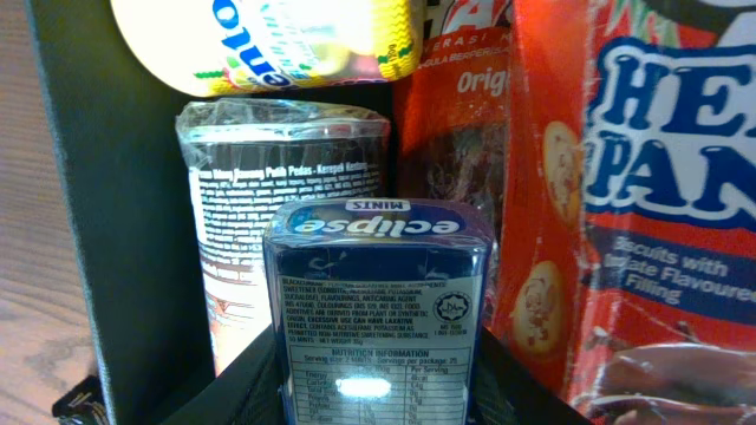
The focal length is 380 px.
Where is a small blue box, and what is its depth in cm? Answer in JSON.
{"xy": [376, 261], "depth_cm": 6.3}
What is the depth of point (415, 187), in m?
0.13
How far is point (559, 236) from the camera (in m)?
0.07
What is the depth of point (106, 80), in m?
0.12
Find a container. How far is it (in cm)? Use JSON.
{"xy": [219, 46], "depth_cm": 11.4}
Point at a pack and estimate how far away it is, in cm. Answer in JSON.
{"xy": [626, 318], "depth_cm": 7.0}
